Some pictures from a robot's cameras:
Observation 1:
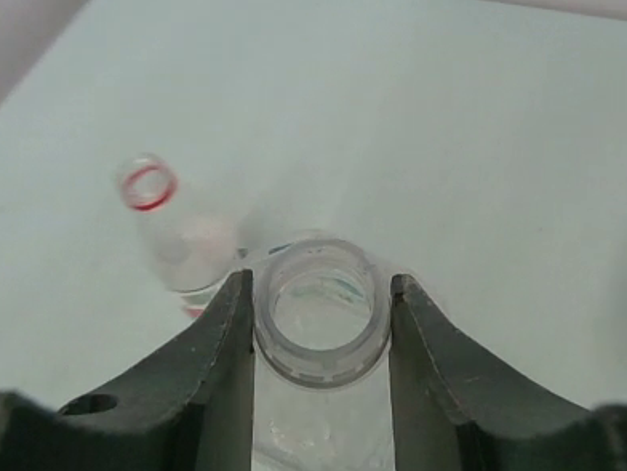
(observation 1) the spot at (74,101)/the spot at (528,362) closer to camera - The spot at (528,362)
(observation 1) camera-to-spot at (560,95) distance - 518 mm
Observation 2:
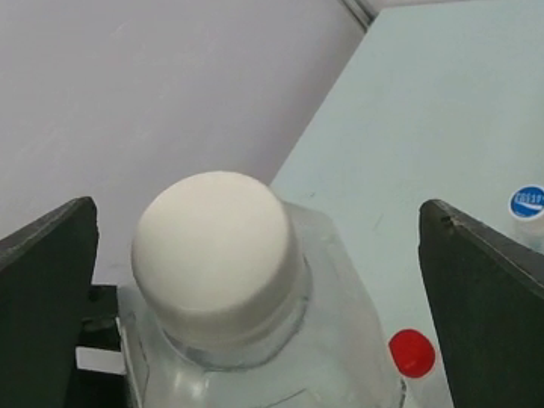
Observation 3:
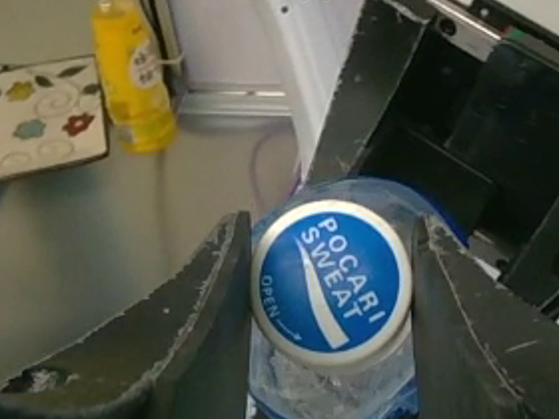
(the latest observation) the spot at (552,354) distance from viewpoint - 82 mm
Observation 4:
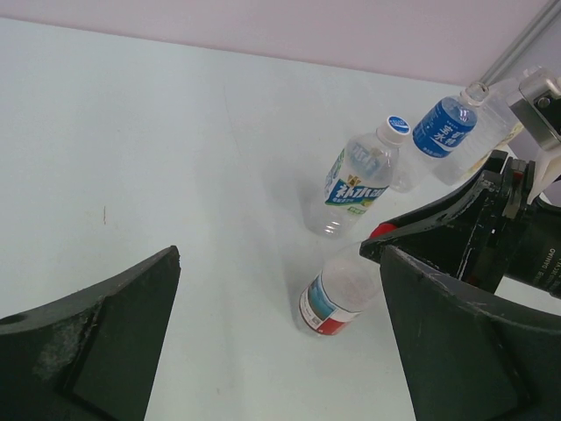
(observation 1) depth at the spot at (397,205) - 503 mm
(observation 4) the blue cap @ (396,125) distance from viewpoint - 358 mm
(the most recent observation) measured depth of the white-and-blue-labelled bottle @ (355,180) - 393 mm
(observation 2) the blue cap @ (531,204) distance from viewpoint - 403 mm
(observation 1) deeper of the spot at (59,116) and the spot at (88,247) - The spot at (59,116)
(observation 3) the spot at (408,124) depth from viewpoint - 260 mm
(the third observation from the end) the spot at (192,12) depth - 882 mm
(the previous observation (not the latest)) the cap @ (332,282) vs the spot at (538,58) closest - The cap @ (332,282)
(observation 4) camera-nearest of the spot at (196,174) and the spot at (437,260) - The spot at (437,260)
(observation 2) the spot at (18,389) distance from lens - 105 mm
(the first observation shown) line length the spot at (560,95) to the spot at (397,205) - 170 mm
